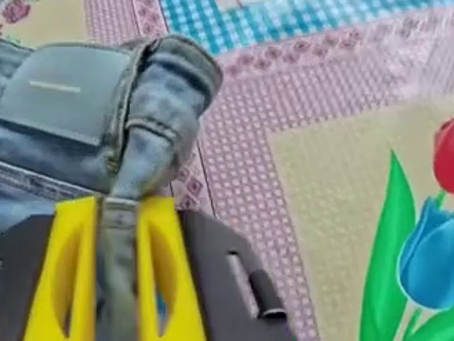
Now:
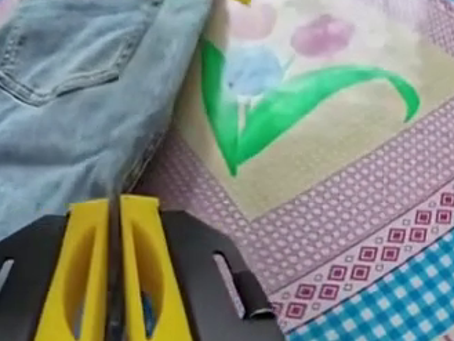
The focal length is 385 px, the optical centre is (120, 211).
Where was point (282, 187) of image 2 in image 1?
out of view
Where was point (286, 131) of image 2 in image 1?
out of view
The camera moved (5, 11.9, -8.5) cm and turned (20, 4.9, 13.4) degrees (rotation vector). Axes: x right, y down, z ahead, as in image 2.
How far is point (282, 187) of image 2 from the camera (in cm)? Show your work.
Same point in image 1: out of view, so can't triangulate
Depth ≈ 17.4 cm
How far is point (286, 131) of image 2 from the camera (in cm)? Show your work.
Same point in image 1: out of view, so can't triangulate
Depth ≈ 18.7 cm
